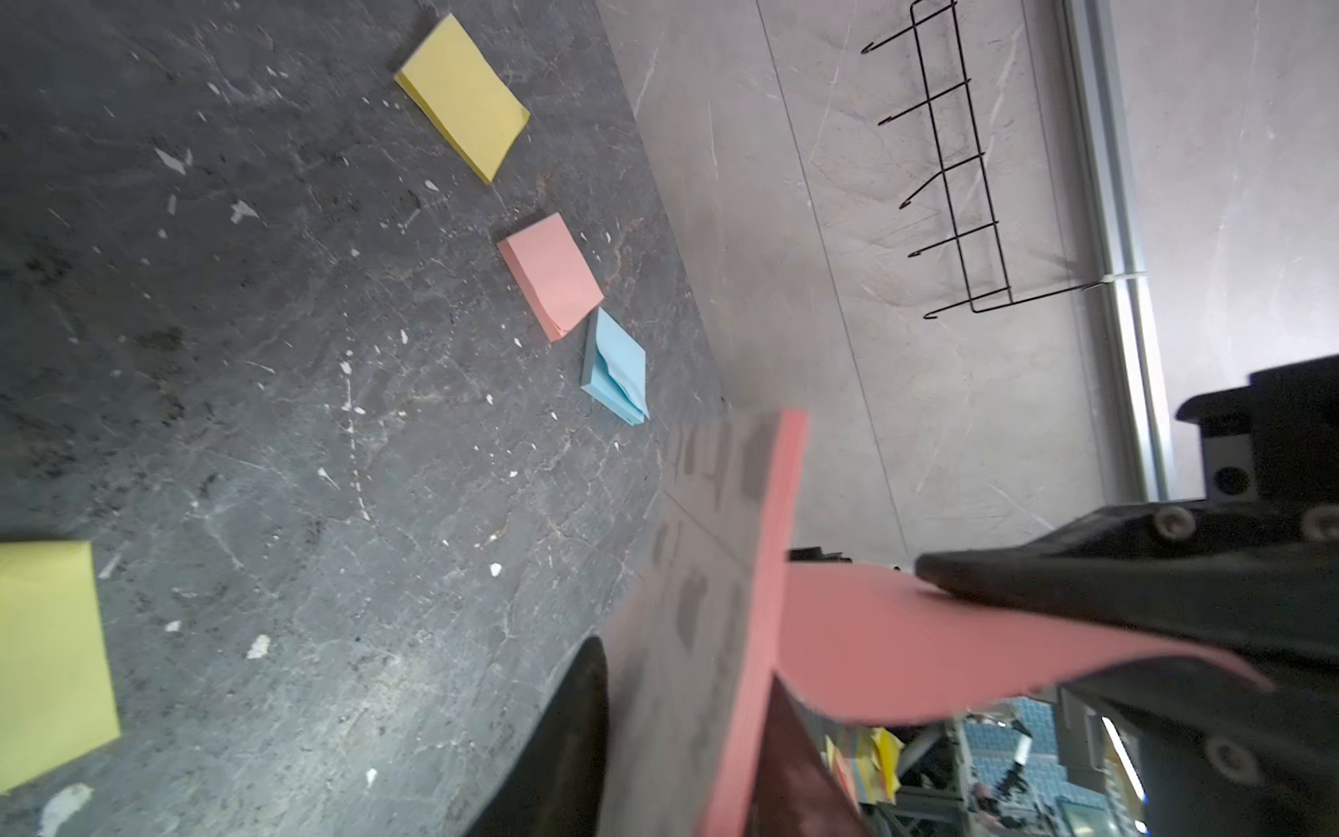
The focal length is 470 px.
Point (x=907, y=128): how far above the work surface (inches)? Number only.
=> 11.8
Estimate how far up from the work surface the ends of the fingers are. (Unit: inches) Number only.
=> 6.8
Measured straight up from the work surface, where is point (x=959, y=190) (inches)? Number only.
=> 13.3
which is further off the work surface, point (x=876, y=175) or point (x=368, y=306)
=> point (x=876, y=175)
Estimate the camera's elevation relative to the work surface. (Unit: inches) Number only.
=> 9.0
